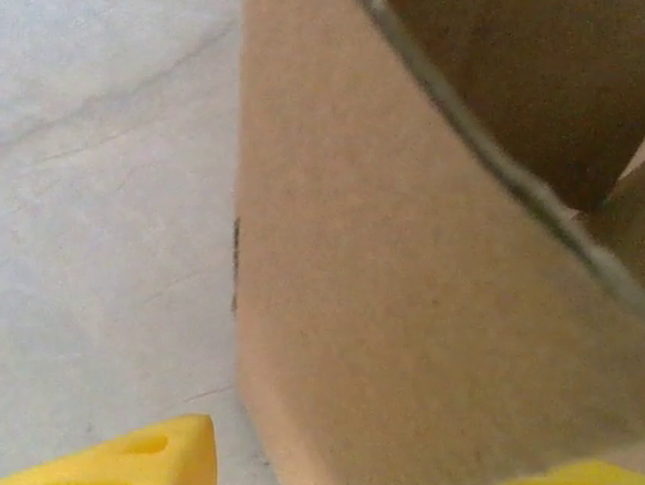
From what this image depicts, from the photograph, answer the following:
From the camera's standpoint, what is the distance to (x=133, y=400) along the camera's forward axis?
0.523 ft

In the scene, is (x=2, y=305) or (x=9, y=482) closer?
(x=9, y=482)

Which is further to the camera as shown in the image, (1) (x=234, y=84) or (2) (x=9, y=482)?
(1) (x=234, y=84)

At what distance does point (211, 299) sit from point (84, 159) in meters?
0.06

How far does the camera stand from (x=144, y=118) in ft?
0.65

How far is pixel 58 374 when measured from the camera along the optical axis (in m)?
0.16

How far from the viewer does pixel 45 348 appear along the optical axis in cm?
16.3

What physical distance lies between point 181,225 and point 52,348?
0.05m

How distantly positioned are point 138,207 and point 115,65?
0.06 meters

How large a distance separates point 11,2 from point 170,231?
0.374 feet

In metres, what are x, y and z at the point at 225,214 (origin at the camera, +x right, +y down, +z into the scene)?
(-0.030, -0.009, 0.187)

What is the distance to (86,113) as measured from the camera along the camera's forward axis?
19.7 centimetres

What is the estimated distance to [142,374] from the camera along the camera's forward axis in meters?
0.16

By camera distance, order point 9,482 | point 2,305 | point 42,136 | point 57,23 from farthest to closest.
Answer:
1. point 57,23
2. point 42,136
3. point 2,305
4. point 9,482

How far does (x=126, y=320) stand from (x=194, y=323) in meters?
0.02

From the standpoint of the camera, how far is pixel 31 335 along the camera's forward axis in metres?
0.16

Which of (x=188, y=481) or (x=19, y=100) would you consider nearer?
(x=188, y=481)

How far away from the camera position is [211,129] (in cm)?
20.0

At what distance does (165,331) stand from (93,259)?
3.1 centimetres

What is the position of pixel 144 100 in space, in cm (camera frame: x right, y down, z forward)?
(-6.1, -4.9, 20.2)

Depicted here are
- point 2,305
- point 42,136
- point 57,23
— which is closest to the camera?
point 2,305

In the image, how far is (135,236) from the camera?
0.18m

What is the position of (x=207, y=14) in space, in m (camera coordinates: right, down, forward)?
(-0.044, -0.086, 0.223)
